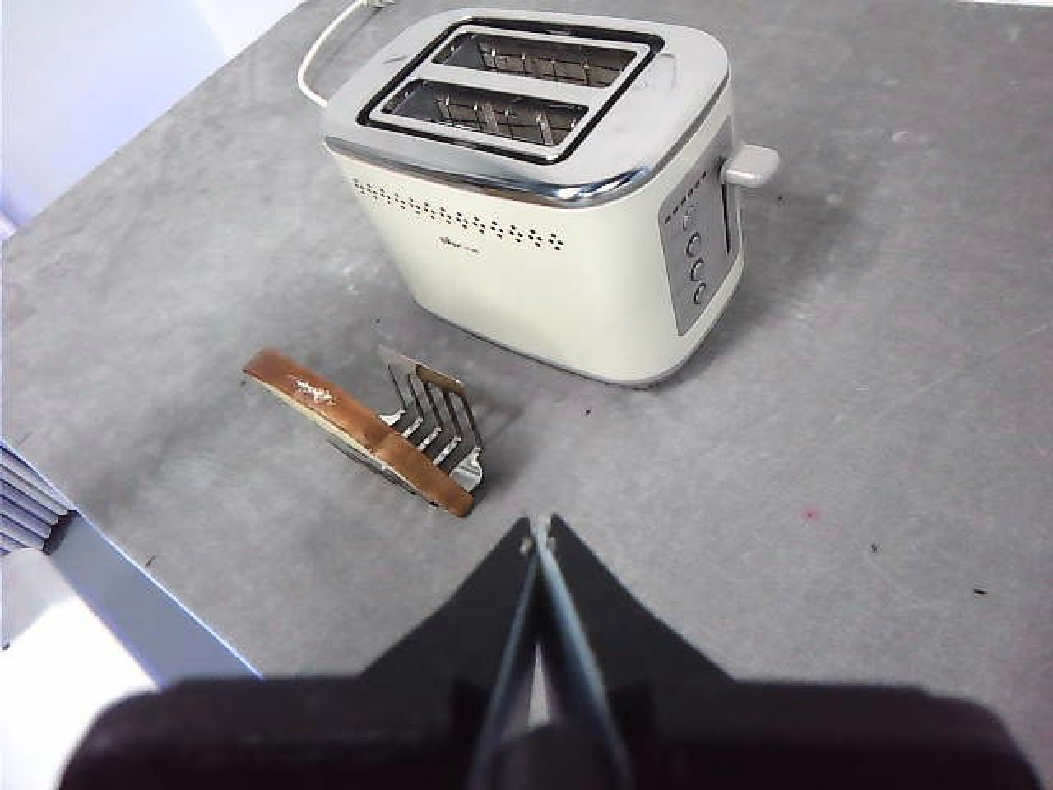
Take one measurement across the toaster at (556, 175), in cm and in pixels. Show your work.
Real size ~ 27.5 cm
Opposite edges: (330, 103), (740, 234)
Size in the image = sqrt((740 - 330)**2 + (234 - 103)**2) = 430 px
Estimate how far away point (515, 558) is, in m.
0.110
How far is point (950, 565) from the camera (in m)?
0.390
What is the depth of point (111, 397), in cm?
64.4
